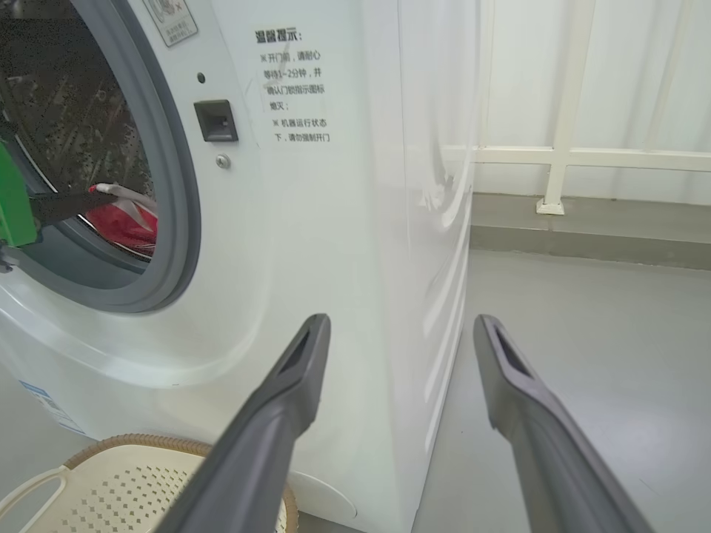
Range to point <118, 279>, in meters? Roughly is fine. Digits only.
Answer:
0.37
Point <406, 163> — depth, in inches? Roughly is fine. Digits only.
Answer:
8
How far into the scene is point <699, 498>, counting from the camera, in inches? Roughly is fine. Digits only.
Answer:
15
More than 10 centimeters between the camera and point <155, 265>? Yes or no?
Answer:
Yes.
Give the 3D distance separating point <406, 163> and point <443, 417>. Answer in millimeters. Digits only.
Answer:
451
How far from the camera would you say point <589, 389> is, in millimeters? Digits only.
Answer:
537
